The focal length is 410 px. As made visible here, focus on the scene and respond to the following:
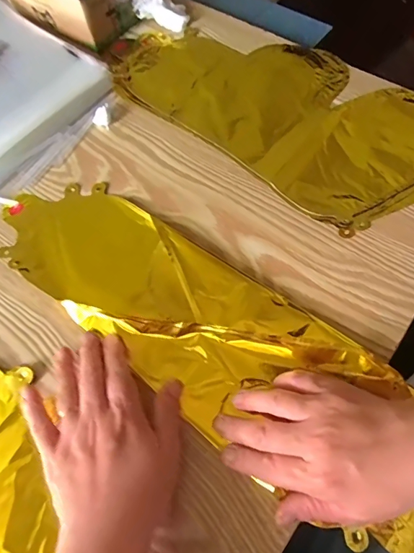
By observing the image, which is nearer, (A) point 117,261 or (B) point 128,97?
(A) point 117,261

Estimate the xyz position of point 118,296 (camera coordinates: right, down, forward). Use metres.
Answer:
(-0.081, 0.017, 0.393)

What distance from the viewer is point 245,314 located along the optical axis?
1.191ft

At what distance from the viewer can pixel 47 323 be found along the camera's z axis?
1.285 ft

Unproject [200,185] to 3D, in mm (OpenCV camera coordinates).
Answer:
(-7, -99, 438)

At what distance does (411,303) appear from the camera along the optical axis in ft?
1.171

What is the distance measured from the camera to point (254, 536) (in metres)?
0.303

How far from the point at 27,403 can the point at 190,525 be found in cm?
15.0

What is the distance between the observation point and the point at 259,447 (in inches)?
11.70

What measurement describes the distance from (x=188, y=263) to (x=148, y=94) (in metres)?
0.246

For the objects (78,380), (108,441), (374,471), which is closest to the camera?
(374,471)

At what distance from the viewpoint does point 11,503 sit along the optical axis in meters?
0.328

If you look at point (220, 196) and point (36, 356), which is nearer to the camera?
point (36, 356)

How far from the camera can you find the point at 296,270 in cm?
38.4

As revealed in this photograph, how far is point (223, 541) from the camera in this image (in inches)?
11.95

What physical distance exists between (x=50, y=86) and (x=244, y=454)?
46.6 centimetres

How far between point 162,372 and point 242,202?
185 millimetres

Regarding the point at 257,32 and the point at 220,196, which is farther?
the point at 257,32

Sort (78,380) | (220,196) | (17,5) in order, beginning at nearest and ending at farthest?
1. (78,380)
2. (220,196)
3. (17,5)

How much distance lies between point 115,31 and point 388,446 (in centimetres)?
57.9

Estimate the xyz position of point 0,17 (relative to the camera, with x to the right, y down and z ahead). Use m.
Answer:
(-0.288, -0.363, 0.576)

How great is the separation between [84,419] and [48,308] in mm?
123

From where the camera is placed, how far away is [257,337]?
349 mm
